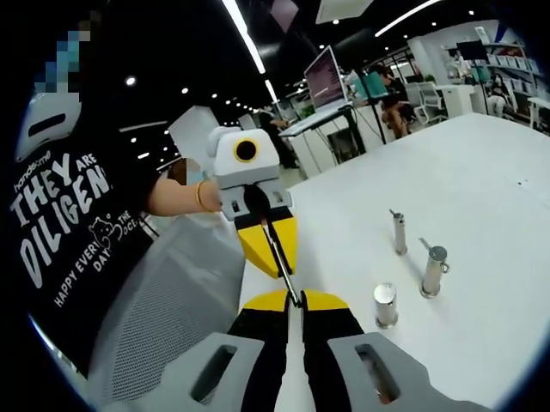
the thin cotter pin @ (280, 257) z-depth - 12 centimetres
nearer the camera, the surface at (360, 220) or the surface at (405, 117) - the surface at (360, 220)
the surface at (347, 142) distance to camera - 222 centimetres
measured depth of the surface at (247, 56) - 269 centimetres
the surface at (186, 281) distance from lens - 26 centimetres
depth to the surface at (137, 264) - 22 centimetres
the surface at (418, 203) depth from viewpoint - 26 centimetres
